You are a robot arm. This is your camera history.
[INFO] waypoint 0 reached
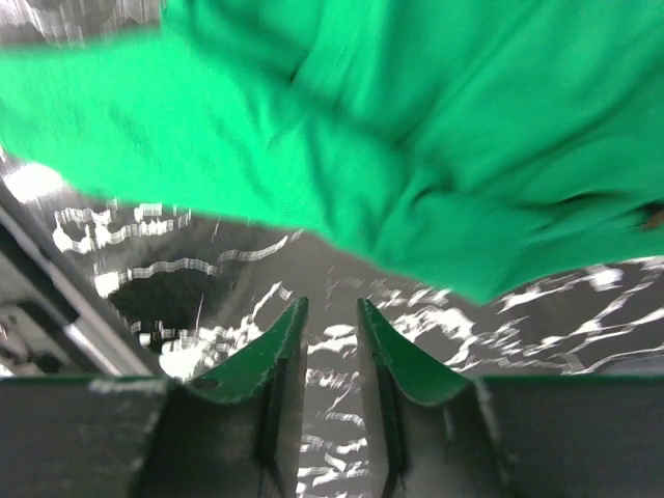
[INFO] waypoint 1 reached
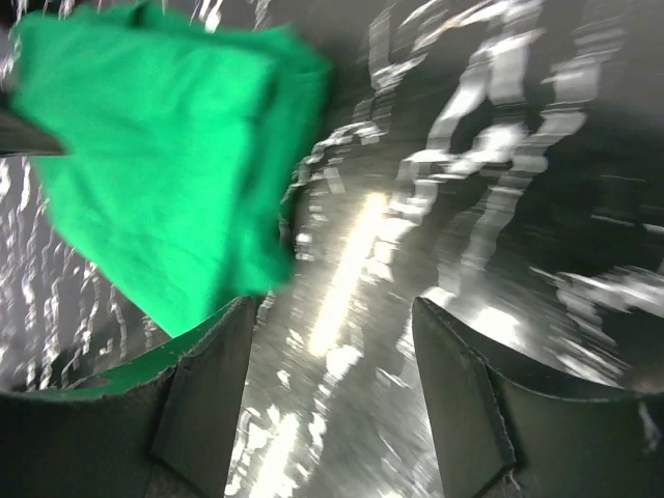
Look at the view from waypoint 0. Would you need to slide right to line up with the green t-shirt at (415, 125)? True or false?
True

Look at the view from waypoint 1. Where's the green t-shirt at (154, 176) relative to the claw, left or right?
Left

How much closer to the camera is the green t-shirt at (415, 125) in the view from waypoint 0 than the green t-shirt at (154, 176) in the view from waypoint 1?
13.1 cm

